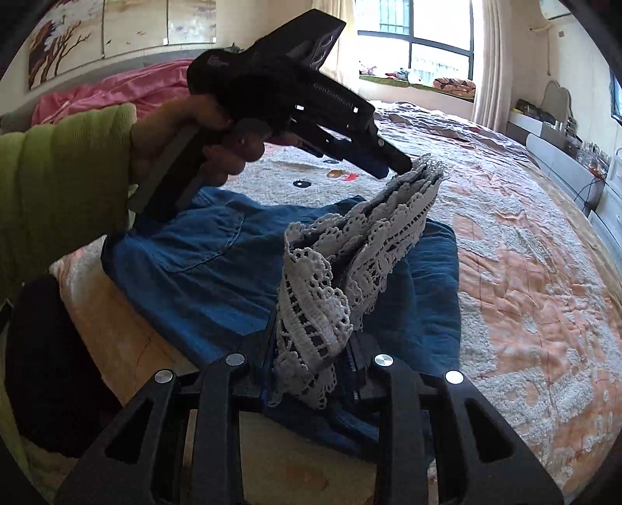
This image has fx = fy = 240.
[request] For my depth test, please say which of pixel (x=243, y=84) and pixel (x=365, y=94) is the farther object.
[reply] Pixel (x=365, y=94).
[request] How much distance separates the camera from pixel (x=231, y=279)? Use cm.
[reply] 17.6 cm.
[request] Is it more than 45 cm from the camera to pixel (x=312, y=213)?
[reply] Nope.
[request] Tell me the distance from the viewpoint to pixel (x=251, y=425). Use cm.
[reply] 11.2 cm.
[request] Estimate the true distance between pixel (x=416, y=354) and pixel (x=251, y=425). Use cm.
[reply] 10.6 cm.
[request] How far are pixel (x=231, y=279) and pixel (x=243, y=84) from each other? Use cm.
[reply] 13.8 cm.
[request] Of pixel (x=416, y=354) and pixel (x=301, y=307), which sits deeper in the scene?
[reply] Pixel (x=416, y=354).
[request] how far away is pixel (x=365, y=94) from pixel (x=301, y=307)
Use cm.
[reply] 303.7 cm.
